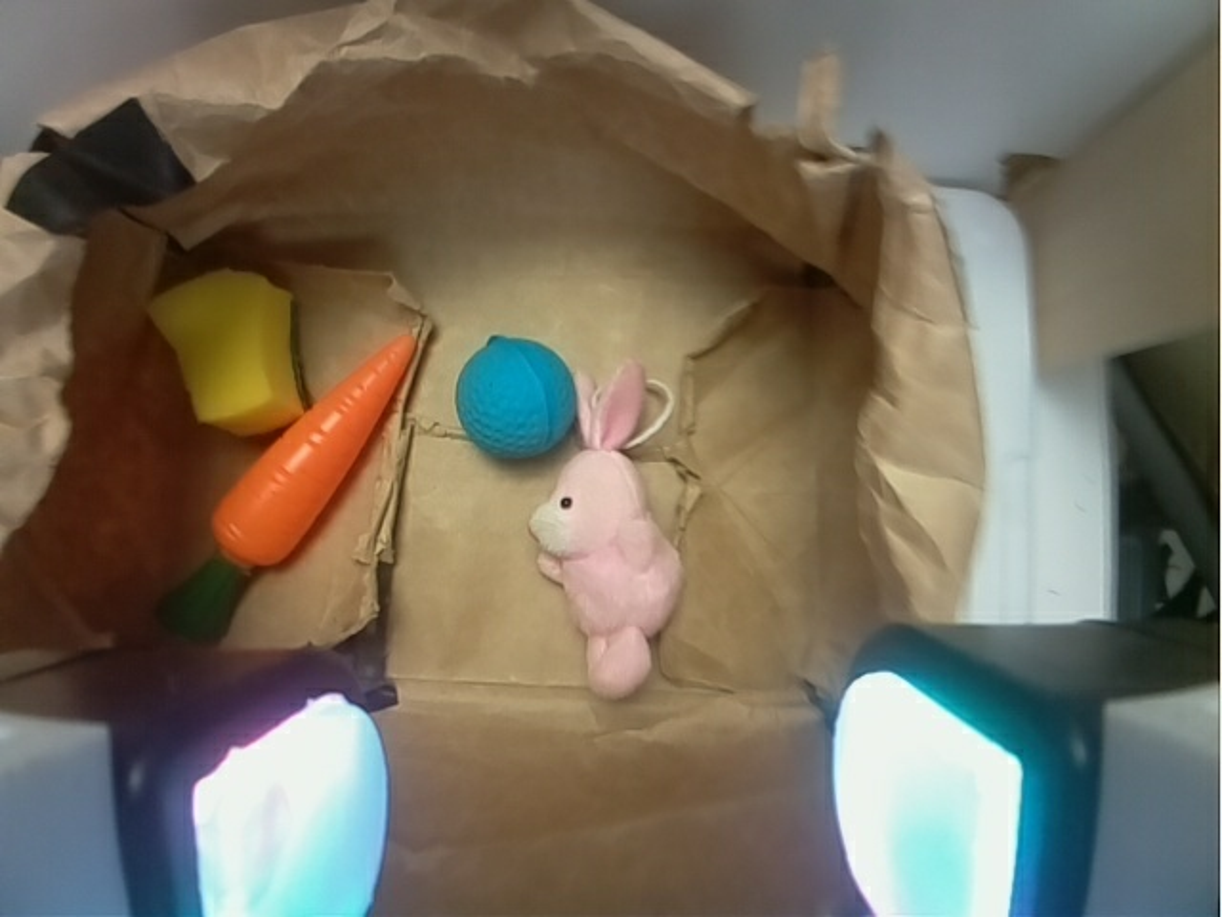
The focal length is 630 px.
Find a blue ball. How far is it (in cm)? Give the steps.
Position in the image: (516, 396)
Endpoints: (457, 397), (575, 397)
Size in the image = 575 - 457 = 118 px
True size: about 3.9 cm
Distance = focal length * true size / size in the image = 630 * 3.9 / 118 = 20.8 cm
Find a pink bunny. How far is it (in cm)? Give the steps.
Position in the image: (617, 568)
Endpoints: (578, 406), (632, 689)
Size in the image = sqrt((632 - 578)^2 + (689 - 406)^2) = 288 px
True size: about 9.6 cm
Distance = focal length * true size / size in the image = 630 * 9.6 / 288 = 21.0 cm
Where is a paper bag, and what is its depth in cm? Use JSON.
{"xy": [569, 190], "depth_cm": 22.3}
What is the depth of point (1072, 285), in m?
0.210
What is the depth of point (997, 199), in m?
0.231
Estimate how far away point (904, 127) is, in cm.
20.2
